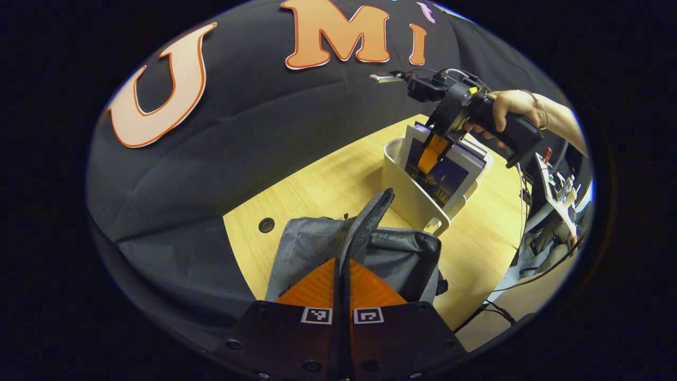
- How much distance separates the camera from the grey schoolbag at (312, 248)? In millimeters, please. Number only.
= 386
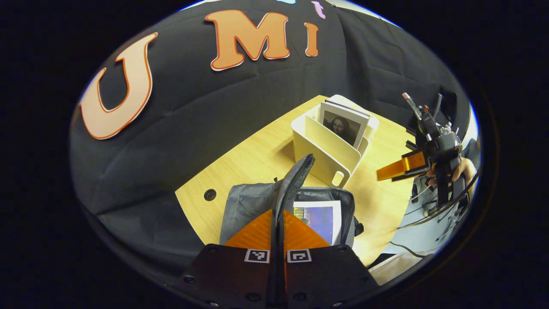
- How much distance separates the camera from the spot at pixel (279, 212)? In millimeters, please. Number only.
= 127
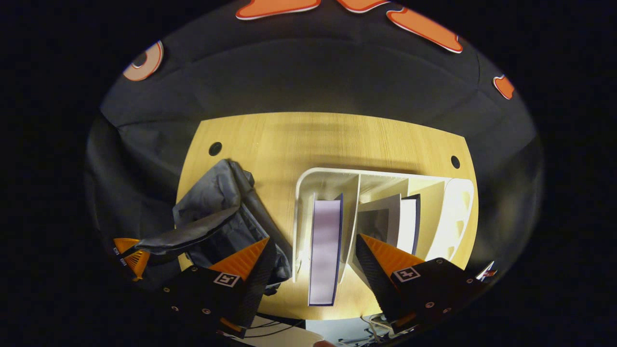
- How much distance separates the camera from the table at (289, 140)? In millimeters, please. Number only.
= 459
